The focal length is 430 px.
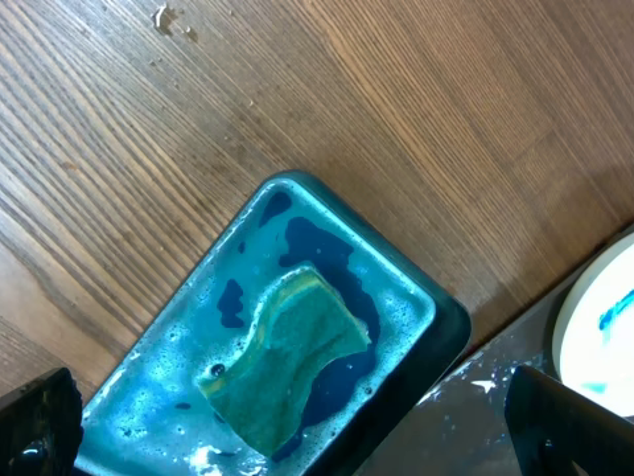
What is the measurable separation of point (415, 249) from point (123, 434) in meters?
0.251

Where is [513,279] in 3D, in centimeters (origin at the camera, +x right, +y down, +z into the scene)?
(15.7, 3.4, 35.3)

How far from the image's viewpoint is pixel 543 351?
14.79 inches

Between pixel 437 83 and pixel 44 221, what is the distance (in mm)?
275

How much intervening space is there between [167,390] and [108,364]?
4.4 centimetres

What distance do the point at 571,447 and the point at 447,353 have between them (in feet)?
0.872

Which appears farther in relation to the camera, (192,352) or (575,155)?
(575,155)

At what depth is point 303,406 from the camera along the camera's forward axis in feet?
1.051

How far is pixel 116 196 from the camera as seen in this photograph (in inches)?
10.39

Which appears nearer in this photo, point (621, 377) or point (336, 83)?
point (336, 83)

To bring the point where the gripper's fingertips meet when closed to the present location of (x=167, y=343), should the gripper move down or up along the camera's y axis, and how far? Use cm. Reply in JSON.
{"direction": "down", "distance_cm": 3.8}

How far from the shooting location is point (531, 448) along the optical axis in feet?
0.288

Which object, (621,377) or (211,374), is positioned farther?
(621,377)

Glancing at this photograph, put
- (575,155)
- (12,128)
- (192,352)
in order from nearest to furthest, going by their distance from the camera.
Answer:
(12,128) → (192,352) → (575,155)

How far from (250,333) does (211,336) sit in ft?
0.088

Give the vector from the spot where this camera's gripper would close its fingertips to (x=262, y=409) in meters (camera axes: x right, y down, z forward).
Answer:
(-0.033, 0.088, 0.208)

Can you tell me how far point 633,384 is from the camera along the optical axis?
1.303ft

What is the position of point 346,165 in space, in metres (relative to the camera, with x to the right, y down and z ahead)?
(0.020, -0.050, 0.298)

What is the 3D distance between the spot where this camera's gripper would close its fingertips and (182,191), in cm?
20.7

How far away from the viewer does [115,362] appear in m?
0.287

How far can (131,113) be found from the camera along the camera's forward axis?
25.6 centimetres

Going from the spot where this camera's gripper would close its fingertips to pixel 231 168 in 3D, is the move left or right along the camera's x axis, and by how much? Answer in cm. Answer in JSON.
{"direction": "left", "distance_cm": 5.0}

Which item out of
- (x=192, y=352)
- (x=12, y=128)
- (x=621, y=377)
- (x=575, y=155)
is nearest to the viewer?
(x=12, y=128)

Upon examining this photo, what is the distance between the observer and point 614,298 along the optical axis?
362mm

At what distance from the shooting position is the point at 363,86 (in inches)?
11.37

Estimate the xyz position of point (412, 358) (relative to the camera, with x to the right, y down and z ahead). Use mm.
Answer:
(74, 94, 337)

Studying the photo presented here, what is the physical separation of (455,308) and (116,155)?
10.52 inches
